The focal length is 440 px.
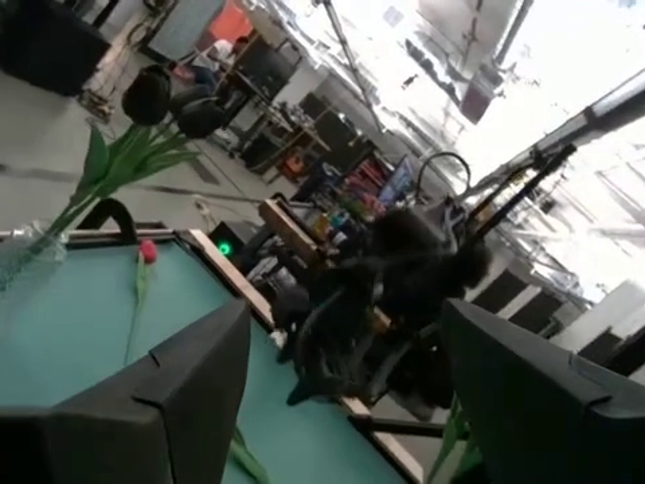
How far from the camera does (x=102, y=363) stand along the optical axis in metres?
0.521

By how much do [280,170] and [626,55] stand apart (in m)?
3.539

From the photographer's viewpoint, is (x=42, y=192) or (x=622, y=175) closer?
(x=42, y=192)

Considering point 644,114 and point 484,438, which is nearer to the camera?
point 484,438

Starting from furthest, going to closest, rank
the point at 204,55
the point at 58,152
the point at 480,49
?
the point at 204,55, the point at 480,49, the point at 58,152

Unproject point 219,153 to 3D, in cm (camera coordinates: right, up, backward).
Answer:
(-126.9, 108.2, -534.3)

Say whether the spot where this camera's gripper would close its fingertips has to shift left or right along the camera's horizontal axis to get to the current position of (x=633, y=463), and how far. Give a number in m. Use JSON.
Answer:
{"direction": "right", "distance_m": 0.030}

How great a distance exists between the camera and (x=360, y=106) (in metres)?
5.021

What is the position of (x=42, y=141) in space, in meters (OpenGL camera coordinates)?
(-1.804, 0.644, -2.740)

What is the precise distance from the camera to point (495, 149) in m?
4.740

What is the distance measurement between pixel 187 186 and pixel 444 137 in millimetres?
2814

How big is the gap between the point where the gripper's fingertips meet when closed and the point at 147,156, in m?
0.367

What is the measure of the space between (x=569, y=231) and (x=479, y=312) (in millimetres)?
5215

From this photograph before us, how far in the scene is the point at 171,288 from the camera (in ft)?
2.492

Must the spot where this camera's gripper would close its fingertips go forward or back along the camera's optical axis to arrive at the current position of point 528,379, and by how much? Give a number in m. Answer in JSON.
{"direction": "back", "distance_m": 0.038}

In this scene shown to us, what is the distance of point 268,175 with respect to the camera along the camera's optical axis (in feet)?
17.438

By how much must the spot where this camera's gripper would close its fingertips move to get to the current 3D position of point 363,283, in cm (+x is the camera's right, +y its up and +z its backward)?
(3.3, -2.0, -32.0)

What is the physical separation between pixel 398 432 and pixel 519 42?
12.525 ft

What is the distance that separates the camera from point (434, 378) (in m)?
2.063

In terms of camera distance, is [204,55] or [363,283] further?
[204,55]

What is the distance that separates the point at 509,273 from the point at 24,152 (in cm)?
453.6

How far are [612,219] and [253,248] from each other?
4078 millimetres

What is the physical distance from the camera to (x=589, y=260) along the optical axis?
462.7cm

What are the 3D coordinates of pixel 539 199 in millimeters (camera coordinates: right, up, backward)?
(2297, 448, -4656)

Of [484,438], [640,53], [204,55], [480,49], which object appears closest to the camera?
[484,438]

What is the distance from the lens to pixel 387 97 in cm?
495.0

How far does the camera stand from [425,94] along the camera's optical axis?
4.867 metres
